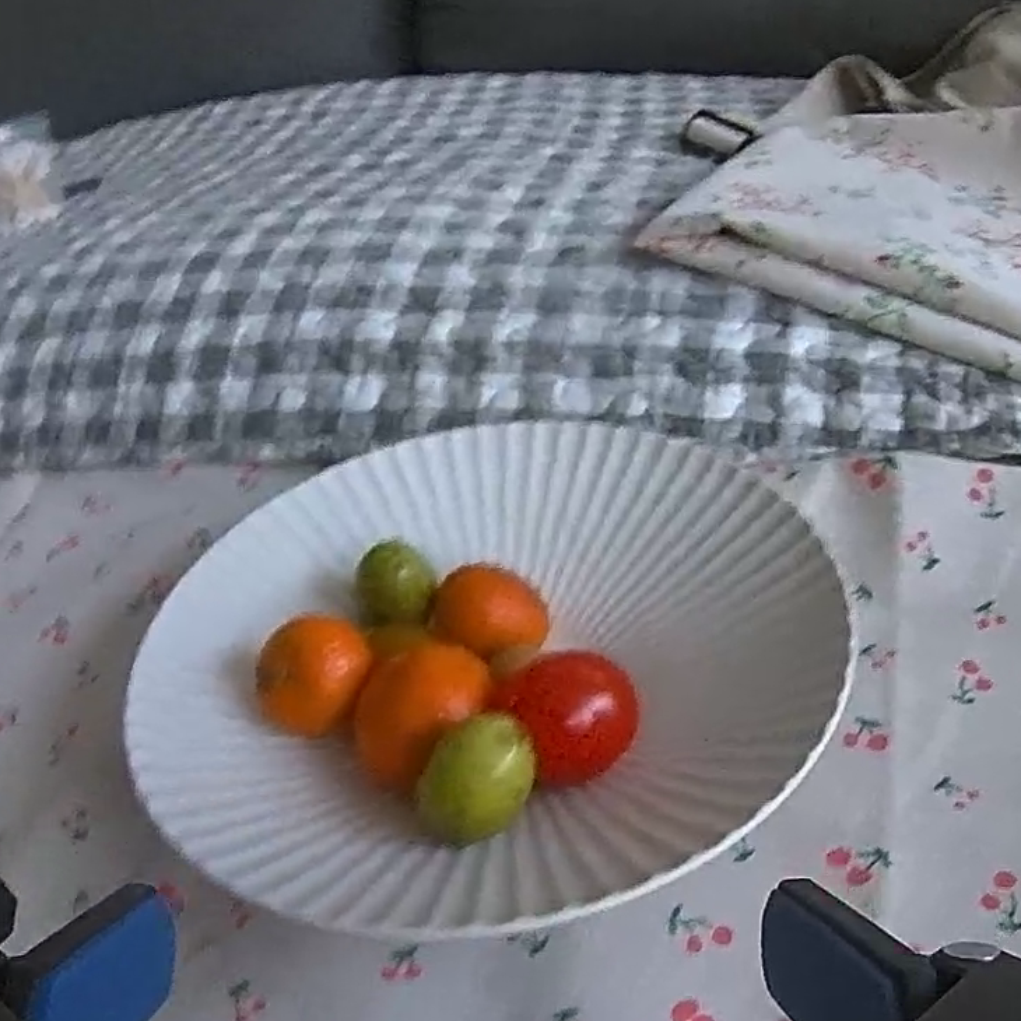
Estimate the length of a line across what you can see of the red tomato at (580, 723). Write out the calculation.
Physical span ≈ 3.6 cm
Edges: (543, 653), (607, 773)
Apparent span = sqrt((607 - 543)^2 + (773 - 653)^2) = 136 px
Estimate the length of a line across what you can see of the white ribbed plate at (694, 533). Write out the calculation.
Physical span ≈ 20.7 cm
Edges: (132, 783), (842, 580)
Apparent span = sqrt((842 - 132)^2 + (783 - 580)^2) = 738 px
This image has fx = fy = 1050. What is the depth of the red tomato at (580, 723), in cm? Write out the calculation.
Distance = focal length * physical span / apparent span = 1050 * 3.6 / 136 = 27.8 cm
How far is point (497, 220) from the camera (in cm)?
48.6
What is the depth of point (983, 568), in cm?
32.4
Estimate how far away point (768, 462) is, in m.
0.367
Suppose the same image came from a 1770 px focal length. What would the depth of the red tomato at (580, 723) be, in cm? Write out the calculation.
Distance = focal length * physical span / apparent span = 1770 * 3.6 / 136 = 46.9 cm
